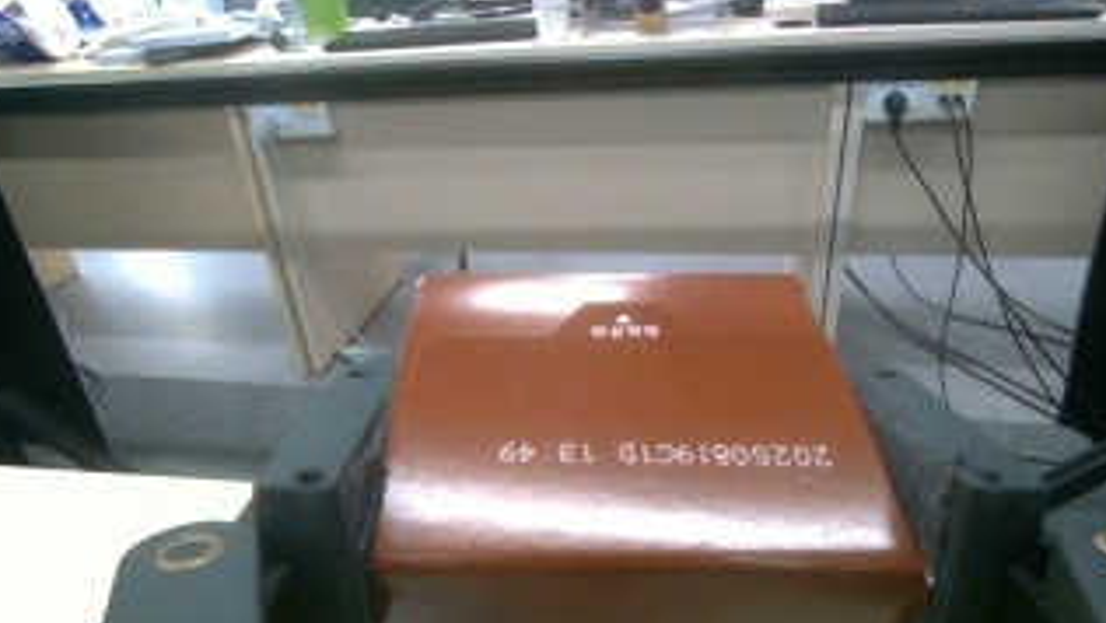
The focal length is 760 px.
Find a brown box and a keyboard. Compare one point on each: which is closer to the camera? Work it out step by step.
Brown box: at (645, 565), depth: about 7.0 cm
Keyboard: at (481, 29), depth: about 142.9 cm
Comparison: 7.0 < 142.9
Closer: brown box
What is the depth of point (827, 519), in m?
0.07
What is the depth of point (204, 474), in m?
1.53
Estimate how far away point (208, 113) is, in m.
1.52
